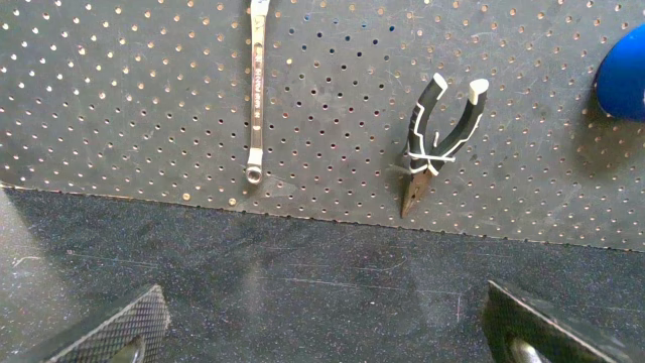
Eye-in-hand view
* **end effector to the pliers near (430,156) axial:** 22.6 cm.
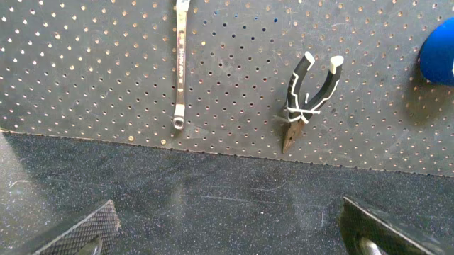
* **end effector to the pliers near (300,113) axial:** 22.8 cm.
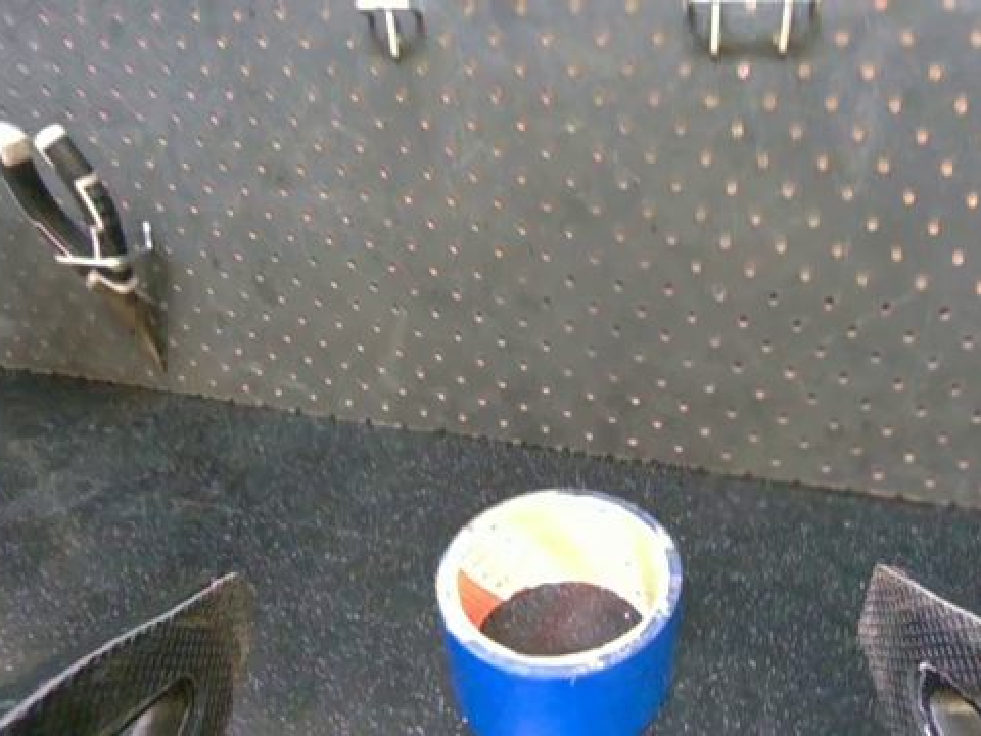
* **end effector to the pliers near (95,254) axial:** 30.4 cm.
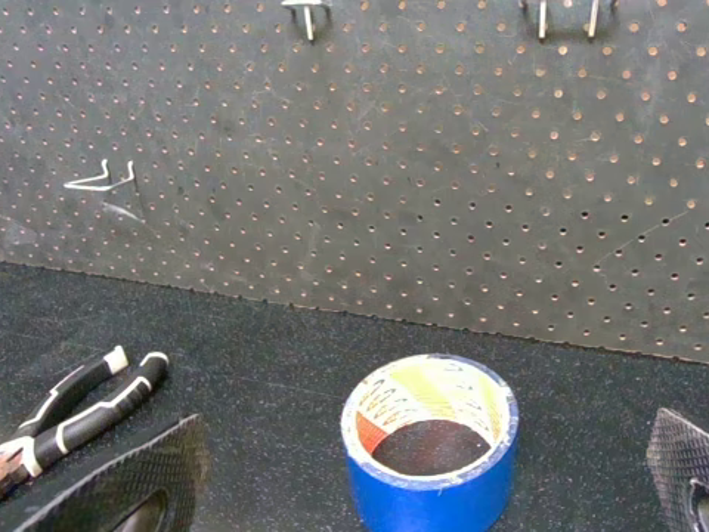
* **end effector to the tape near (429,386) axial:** 14.5 cm.
